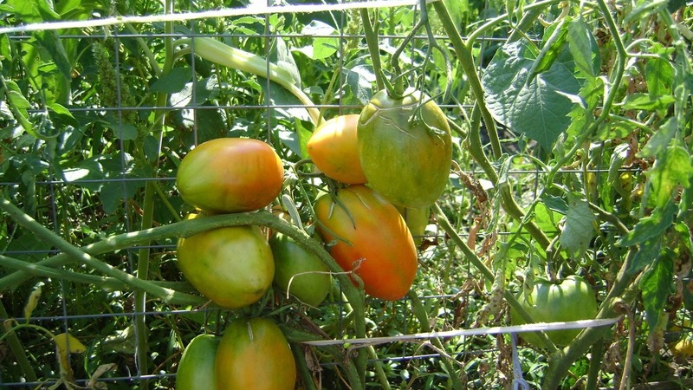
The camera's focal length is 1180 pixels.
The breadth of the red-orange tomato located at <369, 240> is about sixty millimetres.
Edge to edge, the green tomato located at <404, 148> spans sixty-six millimetres.
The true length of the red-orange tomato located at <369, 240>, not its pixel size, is ninety-four millimetres.
